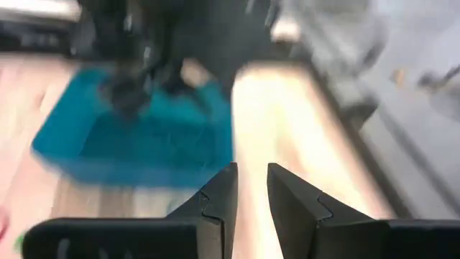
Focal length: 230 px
1. Where does the teal bin located at column 136, row 144 sit laterally compared with the fingertips? Round it.
13cm left
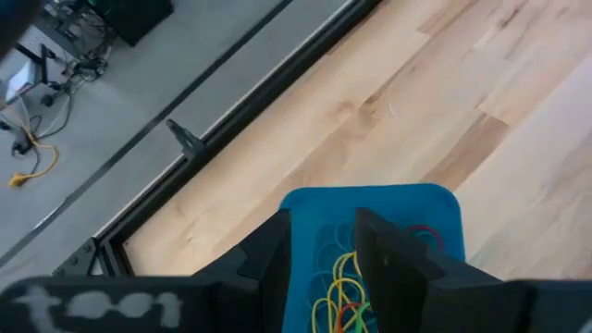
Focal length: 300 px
2. Where does the bin located at column 435, row 208 sit laterally compared with the fingertips? Round it.
9cm right
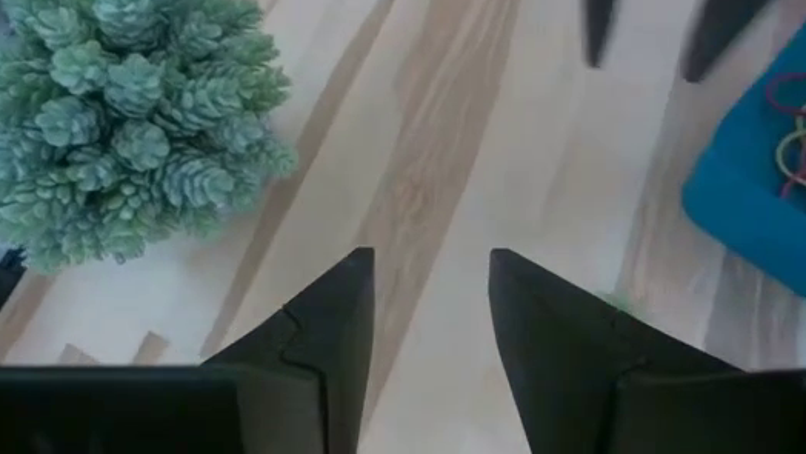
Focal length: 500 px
3. Where does the bin located at column 800, row 162 sit laterally compared with the fingertips? Round it.
20cm right
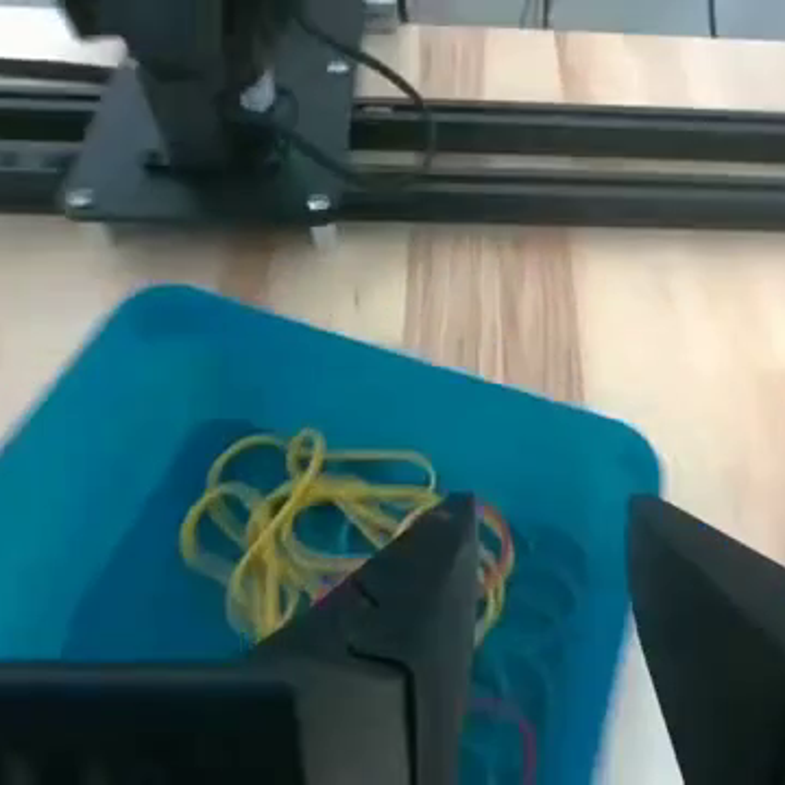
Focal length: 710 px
4. Where does the black frame rail located at column 439, row 195 sit laterally compared with the fingertips? Round it.
4cm left
